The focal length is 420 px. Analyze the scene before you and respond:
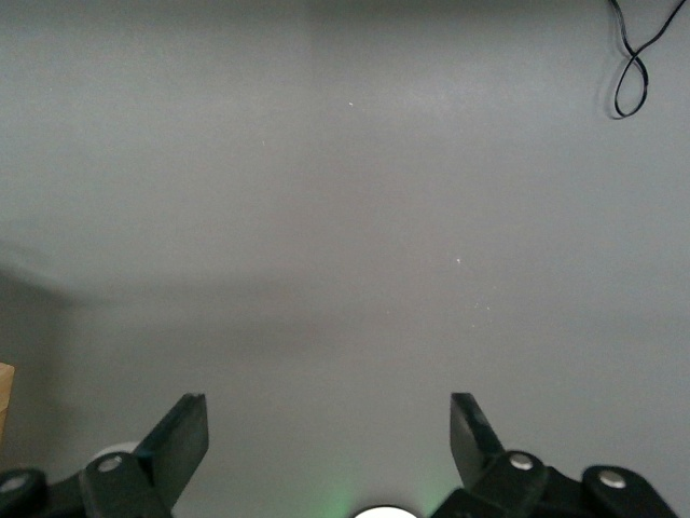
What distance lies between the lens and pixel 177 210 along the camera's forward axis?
1.917ft

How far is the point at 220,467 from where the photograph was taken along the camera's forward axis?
2.250ft

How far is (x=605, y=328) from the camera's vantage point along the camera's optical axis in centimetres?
60.8

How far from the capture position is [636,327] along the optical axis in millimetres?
606

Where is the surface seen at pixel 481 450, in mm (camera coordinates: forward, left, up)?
(113, -36, -52)

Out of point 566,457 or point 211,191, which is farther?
point 566,457

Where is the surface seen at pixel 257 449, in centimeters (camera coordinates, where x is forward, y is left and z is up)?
(67.5, 14.8, -30.7)

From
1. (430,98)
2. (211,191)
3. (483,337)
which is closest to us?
(430,98)

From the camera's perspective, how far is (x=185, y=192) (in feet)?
1.90

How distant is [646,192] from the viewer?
55.9 centimetres

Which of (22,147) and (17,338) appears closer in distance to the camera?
(22,147)

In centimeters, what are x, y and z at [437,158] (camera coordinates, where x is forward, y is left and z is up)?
(55.7, -11.9, 13.7)

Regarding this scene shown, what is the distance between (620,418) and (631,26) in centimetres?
55.6

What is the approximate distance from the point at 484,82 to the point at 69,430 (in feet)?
2.70

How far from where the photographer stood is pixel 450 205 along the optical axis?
57.1 cm

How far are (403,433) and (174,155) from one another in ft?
1.76

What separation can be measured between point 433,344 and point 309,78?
1.349 ft

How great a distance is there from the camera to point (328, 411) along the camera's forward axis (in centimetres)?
65.5

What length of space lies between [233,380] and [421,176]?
0.42m

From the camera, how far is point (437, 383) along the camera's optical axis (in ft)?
2.09

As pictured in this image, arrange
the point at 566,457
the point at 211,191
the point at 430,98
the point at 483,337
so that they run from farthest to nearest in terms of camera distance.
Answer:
the point at 566,457
the point at 483,337
the point at 211,191
the point at 430,98

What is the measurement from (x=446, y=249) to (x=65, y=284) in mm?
564

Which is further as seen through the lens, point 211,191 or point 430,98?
point 211,191
